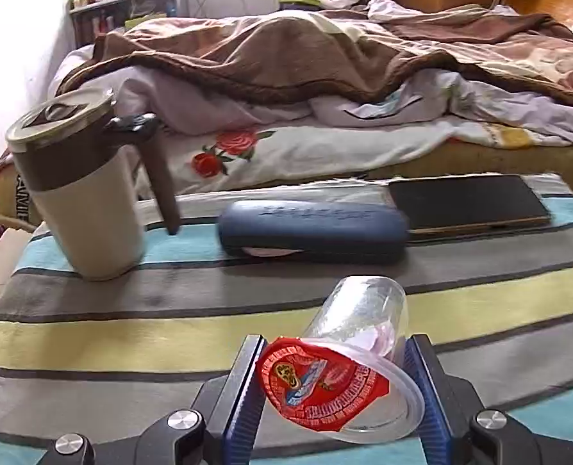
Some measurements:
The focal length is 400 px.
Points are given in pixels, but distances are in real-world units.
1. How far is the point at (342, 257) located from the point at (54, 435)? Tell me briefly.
It comes to 23.8 cm.
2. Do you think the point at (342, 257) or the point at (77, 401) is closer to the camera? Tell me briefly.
The point at (77, 401), by the look of it.
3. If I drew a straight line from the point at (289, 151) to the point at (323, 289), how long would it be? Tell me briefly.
Just about 47.8 cm.
